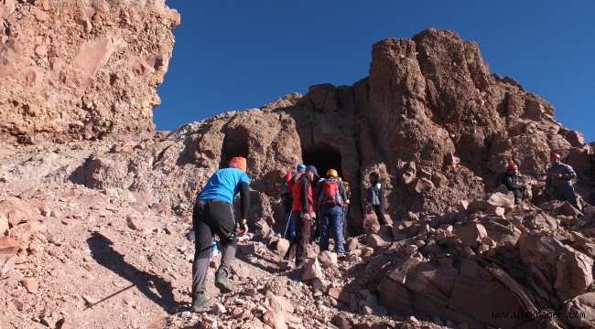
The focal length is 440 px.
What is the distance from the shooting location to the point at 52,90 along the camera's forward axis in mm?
12078

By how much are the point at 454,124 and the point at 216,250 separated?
8.17 m

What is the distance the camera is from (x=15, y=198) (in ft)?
19.4

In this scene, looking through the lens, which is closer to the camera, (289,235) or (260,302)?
(260,302)

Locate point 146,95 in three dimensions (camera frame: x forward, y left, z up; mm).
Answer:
(13719, 4757, 2170)

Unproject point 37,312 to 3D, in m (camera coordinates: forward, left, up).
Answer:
(4.23, 2.52, -1.43)

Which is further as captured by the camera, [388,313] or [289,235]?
[289,235]

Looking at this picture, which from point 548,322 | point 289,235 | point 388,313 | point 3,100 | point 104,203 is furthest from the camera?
point 3,100

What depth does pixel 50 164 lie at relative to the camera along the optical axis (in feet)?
35.2

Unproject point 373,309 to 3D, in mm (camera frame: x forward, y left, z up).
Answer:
(5152, -891, -1711)

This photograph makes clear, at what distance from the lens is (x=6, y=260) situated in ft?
15.1

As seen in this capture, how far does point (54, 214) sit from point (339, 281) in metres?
4.03

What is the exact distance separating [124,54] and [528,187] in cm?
1188

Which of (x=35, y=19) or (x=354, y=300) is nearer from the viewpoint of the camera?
(x=354, y=300)

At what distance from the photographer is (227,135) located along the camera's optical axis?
469 inches

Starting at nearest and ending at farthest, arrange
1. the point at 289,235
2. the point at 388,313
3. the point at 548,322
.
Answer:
1. the point at 548,322
2. the point at 388,313
3. the point at 289,235

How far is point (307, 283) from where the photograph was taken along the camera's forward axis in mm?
5609

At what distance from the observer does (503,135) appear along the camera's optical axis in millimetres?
11258

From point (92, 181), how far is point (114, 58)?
4896 mm

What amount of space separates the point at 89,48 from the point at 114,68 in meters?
0.87

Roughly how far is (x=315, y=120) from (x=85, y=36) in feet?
23.8

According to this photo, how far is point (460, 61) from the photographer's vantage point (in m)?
12.3

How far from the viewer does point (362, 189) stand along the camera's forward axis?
1076cm
